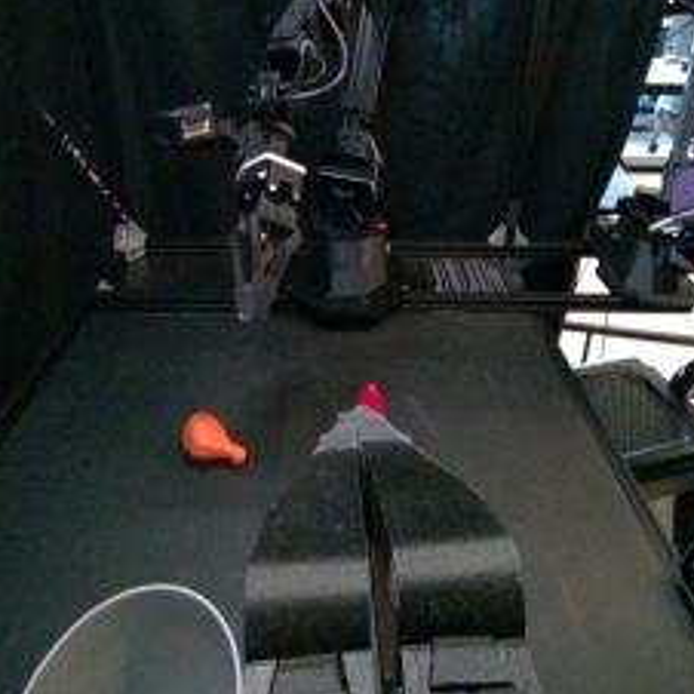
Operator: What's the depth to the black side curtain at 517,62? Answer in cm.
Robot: Approx. 93.9 cm
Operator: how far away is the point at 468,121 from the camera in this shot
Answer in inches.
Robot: Approx. 38.7 in
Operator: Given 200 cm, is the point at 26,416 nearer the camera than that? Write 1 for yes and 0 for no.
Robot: 1
